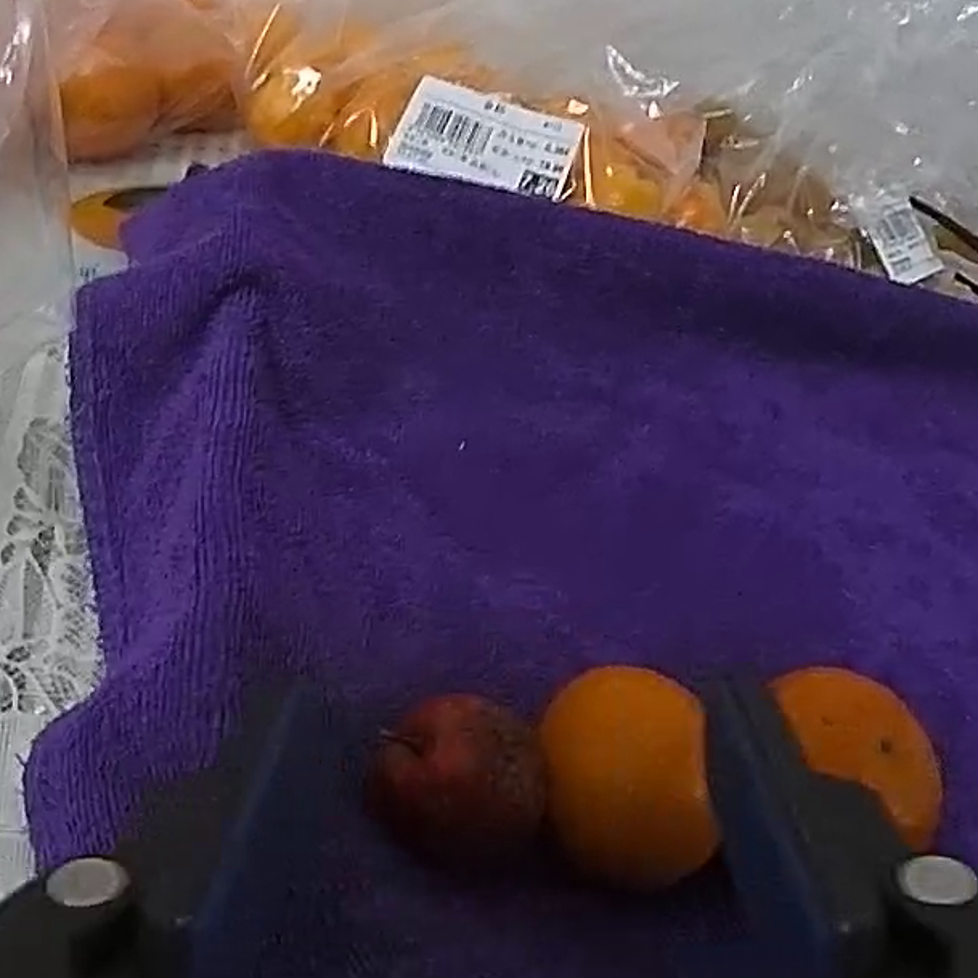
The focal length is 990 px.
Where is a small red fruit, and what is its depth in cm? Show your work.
Position in the image: (460, 771)
Opposite edges: (366, 781), (545, 781)
Size in the image = 545 - 366 = 179 px
Actual size ~ 2.6 cm
Distance = focal length * actual size / size in the image = 990 * 2.6 / 179 = 14.4 cm
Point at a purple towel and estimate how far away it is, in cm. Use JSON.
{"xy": [407, 437], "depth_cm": 20.7}
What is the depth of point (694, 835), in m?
0.14
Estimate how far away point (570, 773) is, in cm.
14.1
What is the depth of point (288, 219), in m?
0.21
